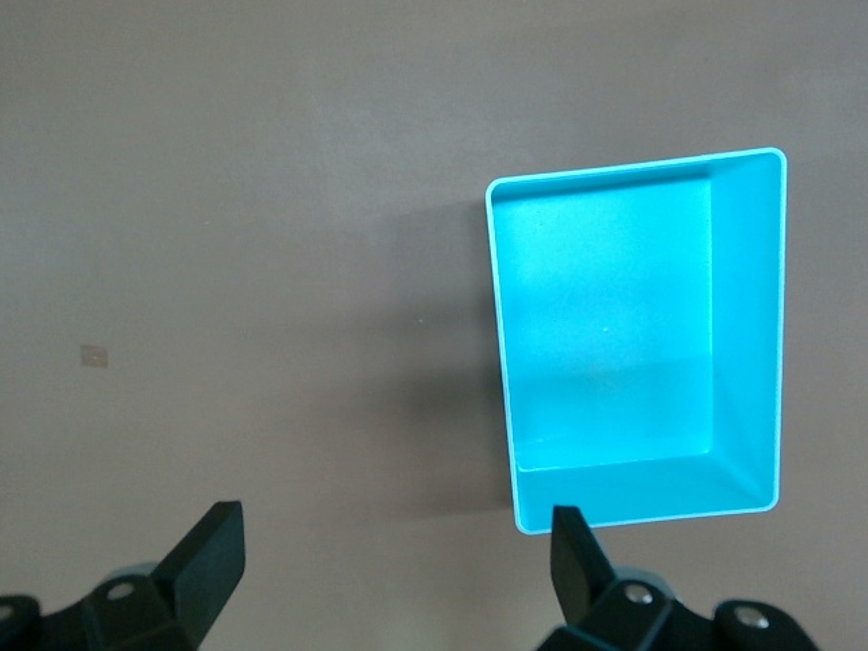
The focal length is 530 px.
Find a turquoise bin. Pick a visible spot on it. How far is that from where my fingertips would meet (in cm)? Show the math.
Where the fingertips would meet: pixel (402, 518), depth: about 16.4 cm
Turquoise bin: pixel (640, 271), depth: about 53.0 cm
Forward = object depth - fingertip depth = 53.0 - 16.4 = 36.6 cm
Right of the fingertips: about 21.7 cm
Down from the fingertips: about -11.6 cm
Total distance = sqrt(forward^2 + right^2 + down^2) = sqrt(36.6^2 + 21.7^2 + (-11.6)^2) = 44.1 cm
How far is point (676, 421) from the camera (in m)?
0.562
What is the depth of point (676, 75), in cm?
49.3
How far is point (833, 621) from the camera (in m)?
0.612
